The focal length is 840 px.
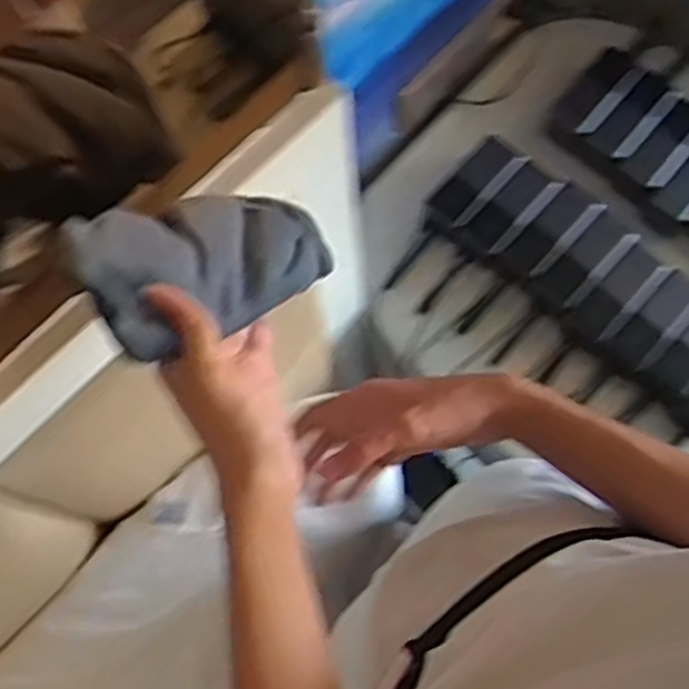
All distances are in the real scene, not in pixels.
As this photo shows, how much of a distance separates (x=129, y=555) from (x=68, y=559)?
54 millimetres

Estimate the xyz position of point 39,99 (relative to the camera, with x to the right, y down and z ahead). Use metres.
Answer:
(-0.183, -0.147, 0.517)

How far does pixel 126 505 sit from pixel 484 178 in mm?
546

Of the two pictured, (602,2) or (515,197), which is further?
(602,2)

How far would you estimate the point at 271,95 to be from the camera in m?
1.000

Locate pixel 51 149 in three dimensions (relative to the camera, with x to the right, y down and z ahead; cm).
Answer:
(-17.4, -11.6, 51.0)

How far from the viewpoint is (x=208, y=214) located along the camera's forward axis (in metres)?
0.513

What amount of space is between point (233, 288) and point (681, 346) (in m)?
0.611

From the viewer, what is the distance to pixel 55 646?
0.770 meters

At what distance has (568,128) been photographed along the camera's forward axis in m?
1.005

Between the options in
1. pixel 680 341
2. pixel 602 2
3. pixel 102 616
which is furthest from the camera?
pixel 602 2

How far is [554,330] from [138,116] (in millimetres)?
568

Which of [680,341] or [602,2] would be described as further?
[602,2]

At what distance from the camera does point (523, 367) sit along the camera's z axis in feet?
3.208

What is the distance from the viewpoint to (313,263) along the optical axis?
1.693 feet

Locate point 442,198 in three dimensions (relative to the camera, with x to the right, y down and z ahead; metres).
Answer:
(0.118, -0.175, 1.011)

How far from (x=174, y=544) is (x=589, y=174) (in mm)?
671

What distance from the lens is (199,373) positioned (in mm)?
422

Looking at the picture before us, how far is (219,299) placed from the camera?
46.0cm

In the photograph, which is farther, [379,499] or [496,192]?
[496,192]

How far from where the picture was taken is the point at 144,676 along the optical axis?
0.776m

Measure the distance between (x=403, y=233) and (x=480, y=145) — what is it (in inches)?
5.64

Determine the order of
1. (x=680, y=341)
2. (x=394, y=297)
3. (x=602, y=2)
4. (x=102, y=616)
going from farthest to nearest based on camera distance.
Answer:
(x=602, y=2) > (x=394, y=297) > (x=680, y=341) > (x=102, y=616)
